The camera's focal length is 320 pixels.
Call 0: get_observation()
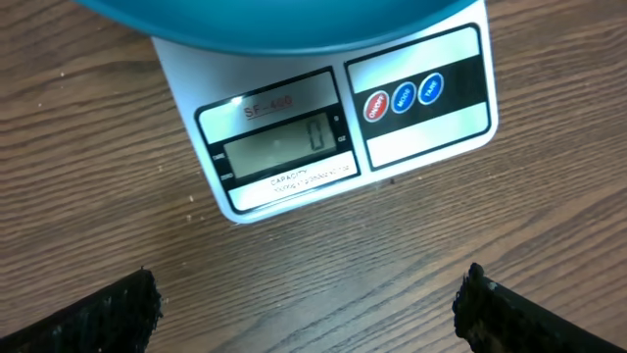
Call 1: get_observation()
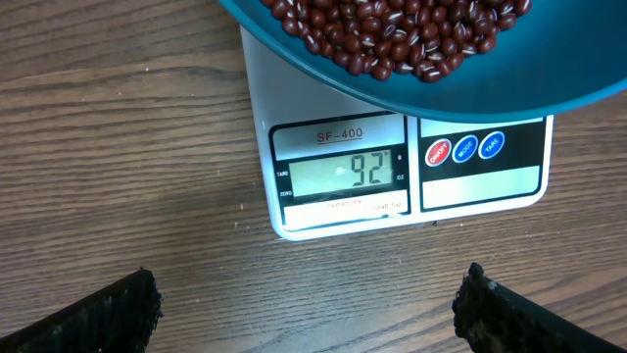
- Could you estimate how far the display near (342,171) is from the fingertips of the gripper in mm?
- 78 millimetres
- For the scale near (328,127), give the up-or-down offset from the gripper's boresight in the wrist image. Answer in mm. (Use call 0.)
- 25 millimetres up
